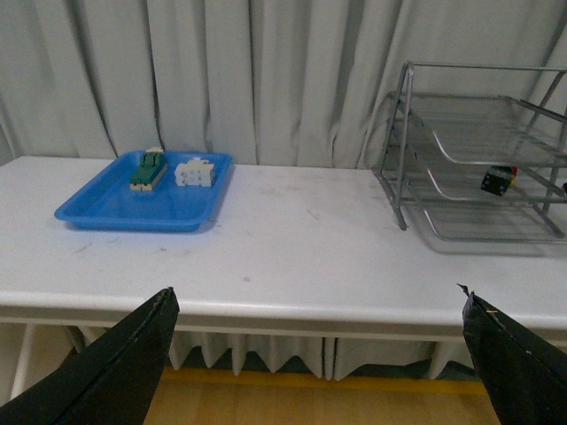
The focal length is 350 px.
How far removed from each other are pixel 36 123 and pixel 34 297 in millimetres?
532

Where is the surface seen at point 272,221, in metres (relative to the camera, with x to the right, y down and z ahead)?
(-0.020, 0.007, 0.632)

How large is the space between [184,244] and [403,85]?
0.496 m

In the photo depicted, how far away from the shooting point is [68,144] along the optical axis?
0.835m

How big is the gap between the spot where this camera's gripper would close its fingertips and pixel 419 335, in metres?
0.418

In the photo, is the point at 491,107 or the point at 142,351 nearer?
the point at 142,351

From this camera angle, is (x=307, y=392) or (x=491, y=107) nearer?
(x=491, y=107)

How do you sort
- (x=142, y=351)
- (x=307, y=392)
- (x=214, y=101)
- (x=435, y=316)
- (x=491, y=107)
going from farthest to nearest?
(x=307, y=392) → (x=214, y=101) → (x=491, y=107) → (x=435, y=316) → (x=142, y=351)

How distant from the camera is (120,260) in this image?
525 millimetres

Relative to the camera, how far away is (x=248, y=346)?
1.146 metres

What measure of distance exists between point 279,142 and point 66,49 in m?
0.465

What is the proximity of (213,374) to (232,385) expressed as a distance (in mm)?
76

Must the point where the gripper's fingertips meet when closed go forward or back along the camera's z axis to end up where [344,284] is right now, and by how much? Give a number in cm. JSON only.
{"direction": "forward", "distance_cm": 39.2}

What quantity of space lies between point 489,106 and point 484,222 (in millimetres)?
219

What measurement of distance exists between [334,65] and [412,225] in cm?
34.7

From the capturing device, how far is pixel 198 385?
3.771 feet

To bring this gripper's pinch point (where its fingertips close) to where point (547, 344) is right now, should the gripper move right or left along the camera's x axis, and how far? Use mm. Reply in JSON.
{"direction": "right", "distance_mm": 50}

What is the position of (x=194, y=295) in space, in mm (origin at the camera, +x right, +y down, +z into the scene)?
(-118, 102, 468)

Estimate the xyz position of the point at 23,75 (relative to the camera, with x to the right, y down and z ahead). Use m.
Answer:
(-0.551, -0.301, 0.742)

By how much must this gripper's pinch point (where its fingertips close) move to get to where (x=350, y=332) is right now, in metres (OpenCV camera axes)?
(0.079, 0.129, 0.361)

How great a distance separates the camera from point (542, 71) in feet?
2.091

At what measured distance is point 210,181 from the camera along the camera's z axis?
29.10 inches

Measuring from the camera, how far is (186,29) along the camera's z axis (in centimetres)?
67.1

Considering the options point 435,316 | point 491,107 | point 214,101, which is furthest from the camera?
point 214,101

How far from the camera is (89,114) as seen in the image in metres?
0.773

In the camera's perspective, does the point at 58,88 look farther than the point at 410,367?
No

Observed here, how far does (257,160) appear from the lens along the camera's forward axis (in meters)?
0.837
